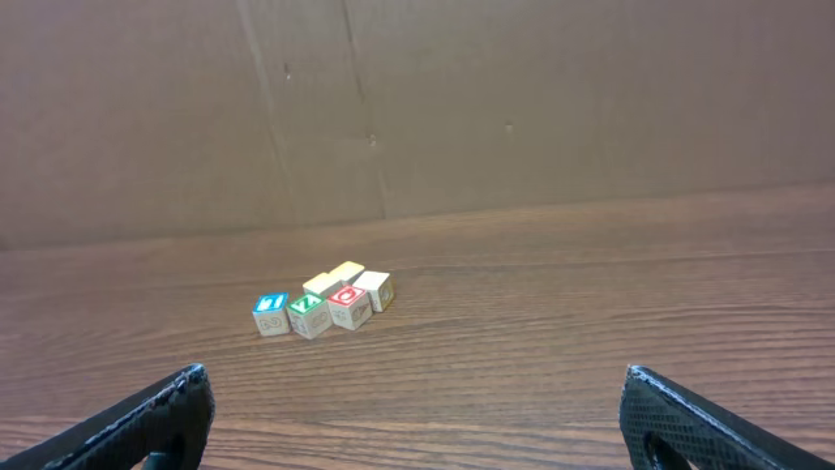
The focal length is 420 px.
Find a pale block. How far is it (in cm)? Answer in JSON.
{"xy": [308, 311], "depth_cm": 40.6}
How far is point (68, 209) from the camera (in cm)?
76.5
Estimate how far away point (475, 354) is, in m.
0.362
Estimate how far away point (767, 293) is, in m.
0.371
